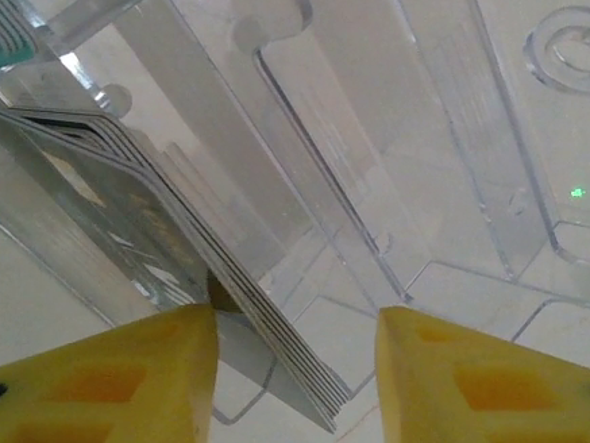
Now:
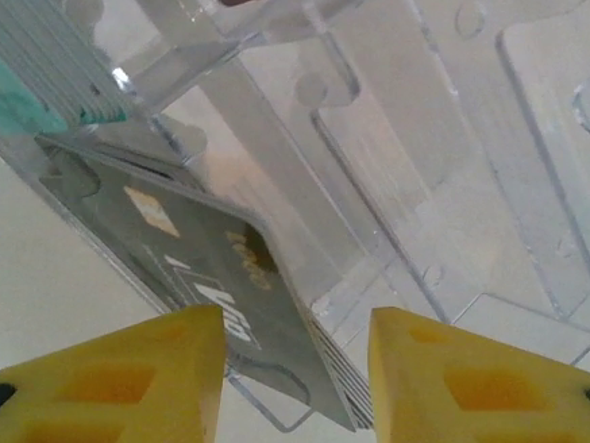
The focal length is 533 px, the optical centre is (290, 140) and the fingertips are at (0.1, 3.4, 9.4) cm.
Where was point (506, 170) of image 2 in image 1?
[461, 122]
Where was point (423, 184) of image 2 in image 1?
[372, 148]
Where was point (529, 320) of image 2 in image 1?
[480, 285]
